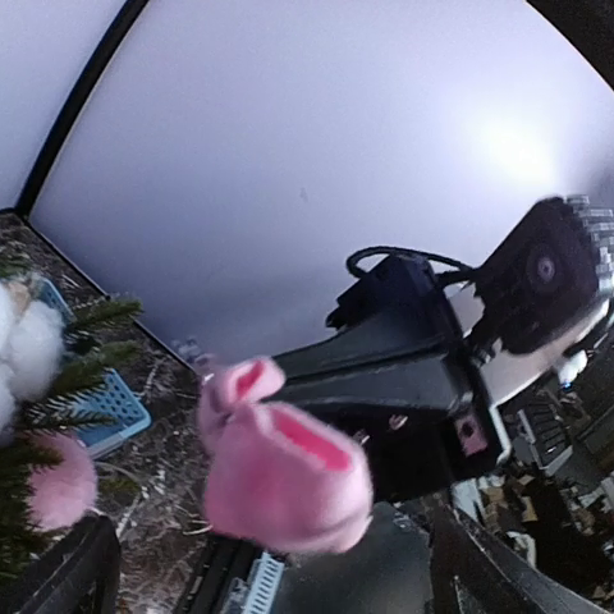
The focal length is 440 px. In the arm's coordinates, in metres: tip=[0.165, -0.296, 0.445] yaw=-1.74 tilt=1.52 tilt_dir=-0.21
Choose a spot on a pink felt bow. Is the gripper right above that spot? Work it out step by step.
Pink felt bow: pixel (289, 489)
Going straight down, the gripper lands at: (275, 541)
Gap right in the picture: about -0.005 m, ignoring height (the point only appears right of the landing spot because of the viewpoint)
Gap up in the picture: about 0.005 m
Picture right, in the arm's axes = (cos(yaw), sin(yaw)) = (cos(-1.74), sin(-1.74)) = (-0.168, -0.986)
Picture up, in the arm's axes = (-sin(yaw), cos(yaw)) = (0.986, -0.168)
Move = gap right * picture right + gap up * picture up = -0.005 * (-0.168, -0.986) + 0.005 * (0.986, -0.168) = (0.006, 0.004) m
Target = tip + move = (0.165, -0.296) + (0.006, 0.004) = (0.171, -0.292) m
Length of the move = sqrt(0.006^2 + 0.004^2) = 0.007 m
Lined up (within 0.02 m)? 0.007 < 0.02, so yes
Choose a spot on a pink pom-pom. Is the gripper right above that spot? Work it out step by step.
Pink pom-pom: pixel (64, 489)
Going straight down, the gripper lands at: (275, 541)
Gap right in the picture: about -0.038 m
Gap up in the picture: about 0.064 m
Picture right, in the arm's axes = (cos(yaw), sin(yaw)) = (cos(-1.74), sin(-1.74)) = (-0.168, -0.986)
Picture up, in the arm's axes = (-sin(yaw), cos(yaw)) = (0.986, -0.168)
Move = gap right * picture right + gap up * picture up = -0.038 * (-0.168, -0.986) + 0.064 * (0.986, -0.168) = (0.069, 0.027) m
Target = tip + move = (0.165, -0.296) + (0.069, 0.027) = (0.234, -0.269) m
Length of the move = sqrt(0.069^2 + 0.027^2) = 0.074 m
Lined up (within 0.02 m)? 0.074 >= 0.02, so no
